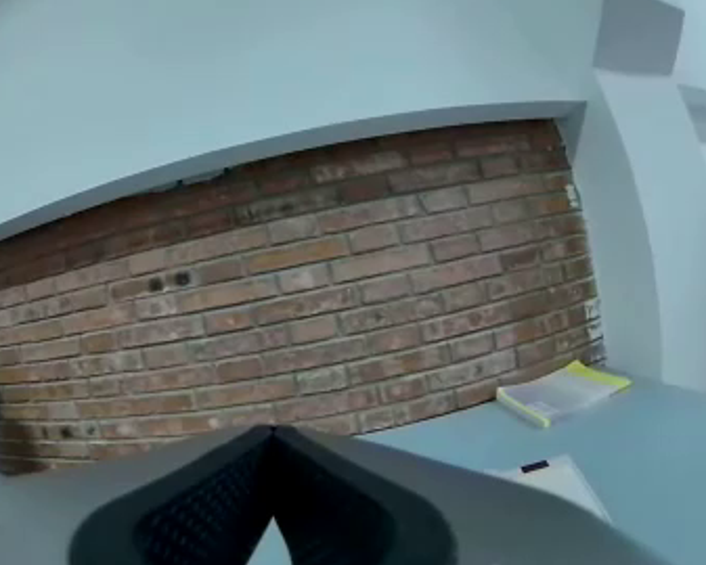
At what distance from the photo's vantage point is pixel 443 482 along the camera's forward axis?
2.71 inches

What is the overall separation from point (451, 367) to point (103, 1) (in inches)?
53.04

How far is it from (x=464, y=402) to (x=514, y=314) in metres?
0.248

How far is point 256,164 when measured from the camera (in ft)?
2.316

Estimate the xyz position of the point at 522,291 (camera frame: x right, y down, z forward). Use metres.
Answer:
(0.432, 0.025, 0.791)

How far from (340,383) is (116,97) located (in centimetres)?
85.1

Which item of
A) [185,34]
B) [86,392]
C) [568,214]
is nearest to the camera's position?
[185,34]

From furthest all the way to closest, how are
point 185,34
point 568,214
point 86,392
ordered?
1. point 568,214
2. point 86,392
3. point 185,34

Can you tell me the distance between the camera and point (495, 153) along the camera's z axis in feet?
2.598

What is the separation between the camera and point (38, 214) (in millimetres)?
515

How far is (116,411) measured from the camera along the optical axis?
2.092 ft

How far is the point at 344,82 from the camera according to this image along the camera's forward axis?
0.598 m

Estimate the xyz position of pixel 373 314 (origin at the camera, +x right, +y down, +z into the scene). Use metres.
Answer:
(0.049, 0.074, 0.737)

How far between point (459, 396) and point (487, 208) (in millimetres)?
463

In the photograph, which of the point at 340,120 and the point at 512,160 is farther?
the point at 512,160

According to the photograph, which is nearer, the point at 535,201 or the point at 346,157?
the point at 346,157

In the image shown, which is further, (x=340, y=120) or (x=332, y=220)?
(x=332, y=220)

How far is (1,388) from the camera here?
572 mm

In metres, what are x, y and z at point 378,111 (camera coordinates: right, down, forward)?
(0.062, -0.345, 0.607)

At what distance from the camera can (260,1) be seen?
1.884 ft

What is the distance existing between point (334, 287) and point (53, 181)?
0.709m

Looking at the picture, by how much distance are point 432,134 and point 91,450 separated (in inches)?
49.23

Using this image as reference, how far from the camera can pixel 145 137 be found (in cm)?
53.1
